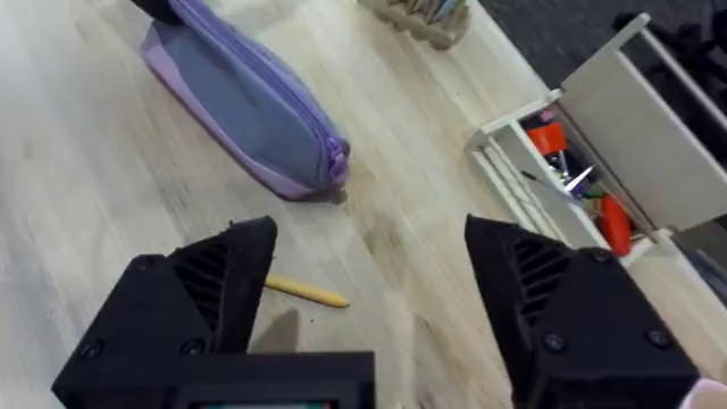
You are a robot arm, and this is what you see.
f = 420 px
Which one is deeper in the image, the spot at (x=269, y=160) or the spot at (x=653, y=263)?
the spot at (x=653, y=263)
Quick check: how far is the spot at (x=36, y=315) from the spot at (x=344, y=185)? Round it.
around 26 centimetres
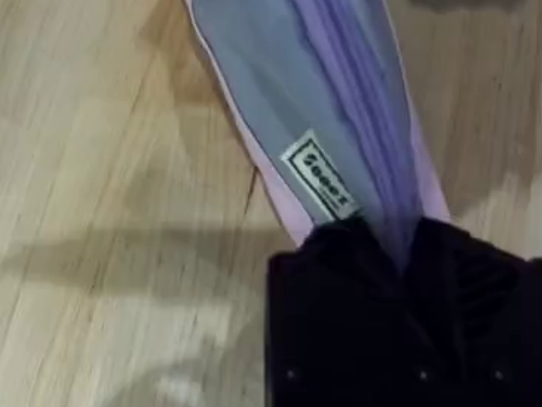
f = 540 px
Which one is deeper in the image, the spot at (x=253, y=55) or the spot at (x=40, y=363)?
the spot at (x=40, y=363)
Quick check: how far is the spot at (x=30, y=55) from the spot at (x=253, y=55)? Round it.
around 13 centimetres
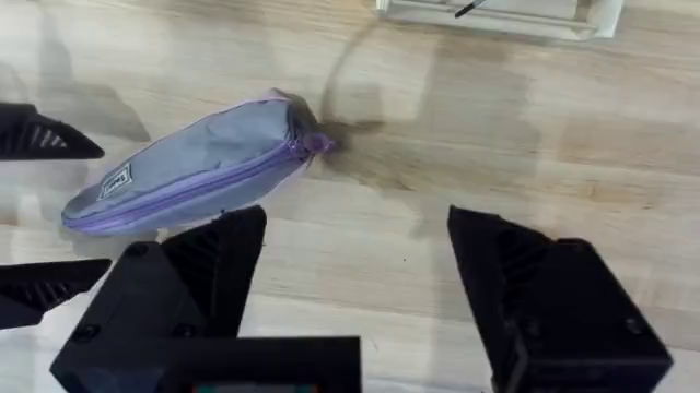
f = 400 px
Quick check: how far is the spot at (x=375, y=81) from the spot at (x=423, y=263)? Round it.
around 19 centimetres
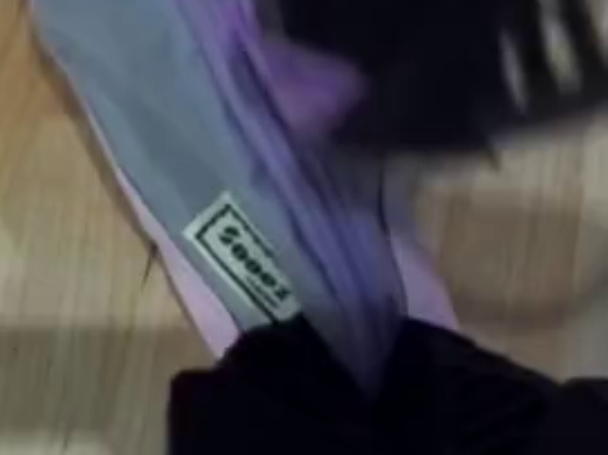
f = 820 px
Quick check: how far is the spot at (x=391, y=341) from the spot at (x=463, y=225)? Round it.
around 11 centimetres
